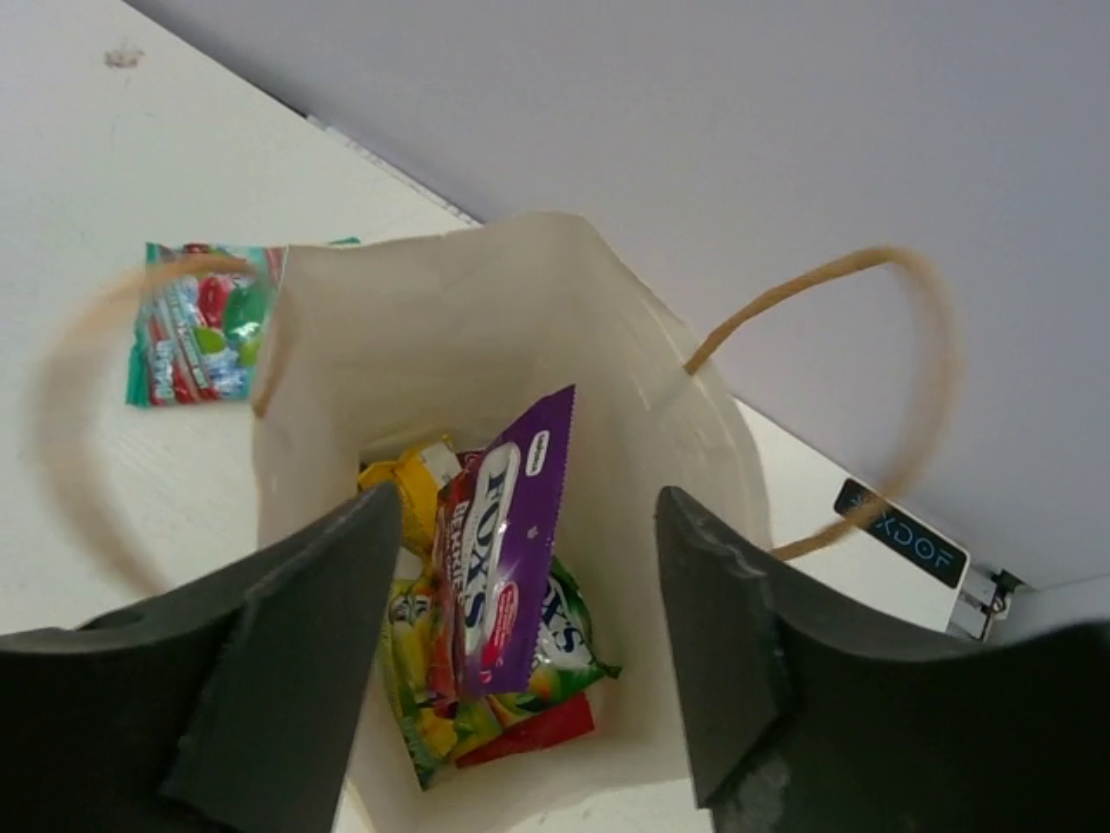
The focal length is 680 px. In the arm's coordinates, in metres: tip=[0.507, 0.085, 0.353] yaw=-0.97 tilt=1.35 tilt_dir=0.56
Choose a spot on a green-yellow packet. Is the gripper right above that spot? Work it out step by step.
Green-yellow packet: at (434, 686)
Where the gripper would land: (462, 675)
Offset right in the picture ≈ -0.017 m
Offset up in the picture ≈ -0.010 m
Picture right, in the arm's axes = (cos(yaw), sin(yaw)) = (cos(-0.97), sin(-0.97)) = (0.565, -0.825)
Picture up, in the arm's axes = (-sin(yaw), cos(yaw)) = (0.825, 0.565)
Move = offset right × picture right + offset up × picture up = -0.017 × (0.565, -0.825) + (-0.010) × (0.825, 0.565) = (-0.018, 0.008) m
Goal = tip + move = (0.507, 0.085) + (-0.018, 0.008) = (0.489, 0.093) m
Distance to move = √((-0.018)² + 0.008²) = 0.01970 m
Lined up (within 0.02 m)? 0.01970 < 0.02, so yes
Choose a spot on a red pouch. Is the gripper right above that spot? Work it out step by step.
Red pouch: at (529, 729)
Where the gripper would land: (462, 675)
Offset right in the picture ≈ 0.043 m
Offset up in the picture ≈ -0.033 m
Picture right, in the arm's axes = (cos(yaw), sin(yaw)) = (cos(-0.97), sin(-0.97)) = (0.565, -0.825)
Picture up, in the arm's axes = (-sin(yaw), cos(yaw)) = (0.825, 0.565)
Move = offset right × picture right + offset up × picture up = 0.043 × (0.565, -0.825) + (-0.033) × (0.825, 0.565) = (-0.003, -0.054) m
Goal = tip + move = (0.507, 0.085) + (-0.003, -0.054) = (0.504, 0.031) m
Distance to move = √((-0.003)² + (-0.054)²) = 0.054 m
Lined up (within 0.02 m)? 0.054 ≥ 0.02, so no
